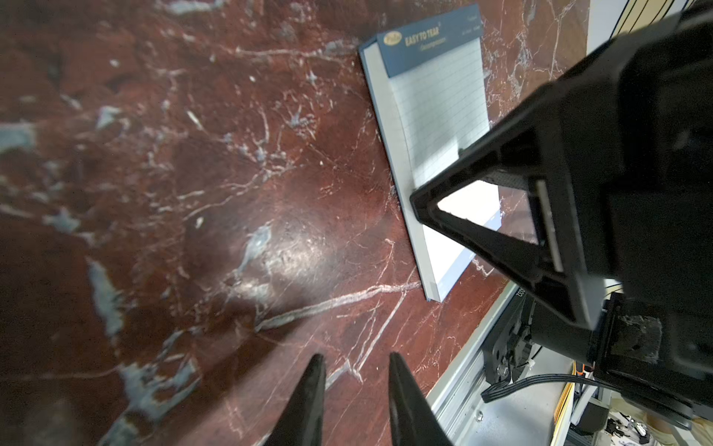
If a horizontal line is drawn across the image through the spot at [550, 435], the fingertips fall above it.
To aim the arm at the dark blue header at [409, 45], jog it 1.0 inches to the right and 4.1 inches up.
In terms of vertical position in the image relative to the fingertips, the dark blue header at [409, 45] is further up.
